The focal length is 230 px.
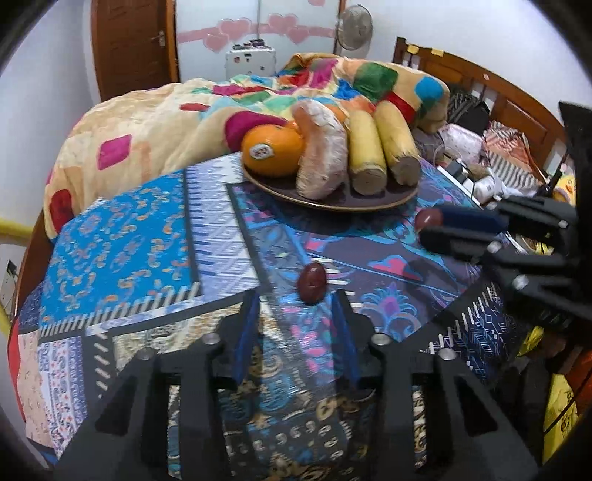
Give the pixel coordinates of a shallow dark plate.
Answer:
(333, 202)

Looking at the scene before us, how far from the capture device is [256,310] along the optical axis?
0.354 ft

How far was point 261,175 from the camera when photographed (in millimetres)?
204

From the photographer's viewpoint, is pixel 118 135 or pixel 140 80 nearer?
pixel 118 135

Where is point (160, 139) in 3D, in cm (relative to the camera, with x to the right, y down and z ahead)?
(-28.2, -20.5, 37.8)

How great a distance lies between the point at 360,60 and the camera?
595 millimetres

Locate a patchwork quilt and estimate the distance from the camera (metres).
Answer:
(207, 111), 0.410 metres

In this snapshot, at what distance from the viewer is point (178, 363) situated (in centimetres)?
6.2

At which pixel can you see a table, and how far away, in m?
[122,237], 0.174 m

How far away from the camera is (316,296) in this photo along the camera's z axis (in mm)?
139

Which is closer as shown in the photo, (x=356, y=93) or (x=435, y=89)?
(x=435, y=89)

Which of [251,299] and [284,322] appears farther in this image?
[284,322]

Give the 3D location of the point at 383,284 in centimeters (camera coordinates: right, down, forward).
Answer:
(6.1, 3.2, 15.1)

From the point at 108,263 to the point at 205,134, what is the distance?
312 millimetres

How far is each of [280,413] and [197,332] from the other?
70 millimetres

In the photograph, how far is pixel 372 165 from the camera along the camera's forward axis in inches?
7.34

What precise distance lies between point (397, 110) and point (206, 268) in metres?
0.26

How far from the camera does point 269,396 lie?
101mm

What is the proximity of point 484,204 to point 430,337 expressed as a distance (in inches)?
28.12

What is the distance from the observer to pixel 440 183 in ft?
0.81
